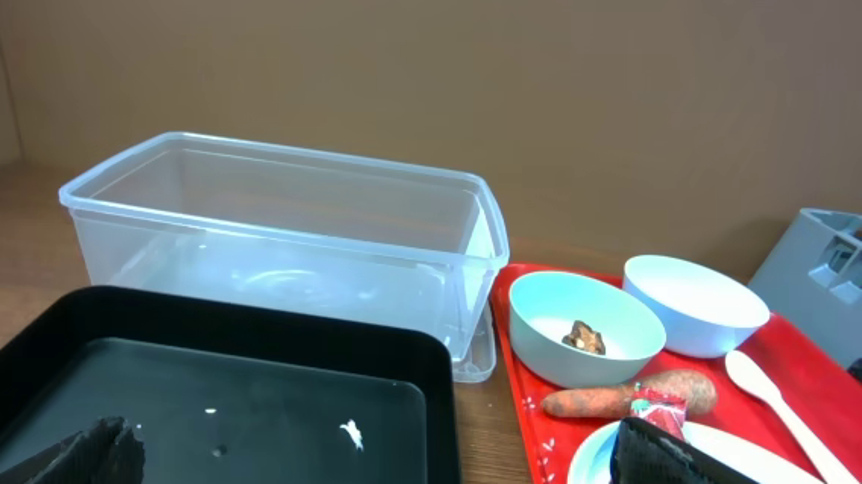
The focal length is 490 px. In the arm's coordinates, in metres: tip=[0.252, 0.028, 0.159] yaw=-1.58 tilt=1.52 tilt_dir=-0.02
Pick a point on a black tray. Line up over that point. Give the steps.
Black tray: at (195, 404)
Spot straight below the gripper: below the picture
Error right in the picture ~ -0.097 m
Error up in the picture ~ 0.167 m
Picture right, in the arm's axes = (cos(yaw), sin(yaw)) = (cos(-1.58), sin(-1.58)) = (-0.009, -1.000)
Picture up, in the arm's axes = (-sin(yaw), cos(yaw)) = (1.000, -0.009)
Move = error right * picture right + error up * picture up = -0.097 * (-0.009, -1.000) + 0.167 * (1.000, -0.009) = (0.168, 0.095) m
Target = tip + move = (0.252, 0.028) + (0.168, 0.095) = (0.420, 0.123) m
Length of the move = sqrt(0.168**2 + 0.095**2) = 0.193 m
Already lined up (within 0.02 m)? 0.193 >= 0.02, so no
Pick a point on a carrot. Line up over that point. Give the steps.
Carrot: at (619, 399)
Spot straight below the gripper: below the picture
Error right in the picture ~ 0.189 m
Error up in the picture ~ 0.186 m
Picture right, in the arm's axes = (cos(yaw), sin(yaw)) = (cos(-1.58), sin(-1.58)) = (-0.009, -1.000)
Picture up, in the arm's axes = (-sin(yaw), cos(yaw)) = (1.000, -0.009)
Move = error right * picture right + error up * picture up = 0.189 * (-0.009, -1.000) + 0.186 * (1.000, -0.009) = (0.184, -0.191) m
Target = tip + move = (0.252, 0.028) + (0.184, -0.191) = (0.436, -0.163) m
Length of the move = sqrt(0.184**2 + (-0.191)**2) = 0.265 m
Already lined up (within 0.02 m)? 0.265 >= 0.02, so no
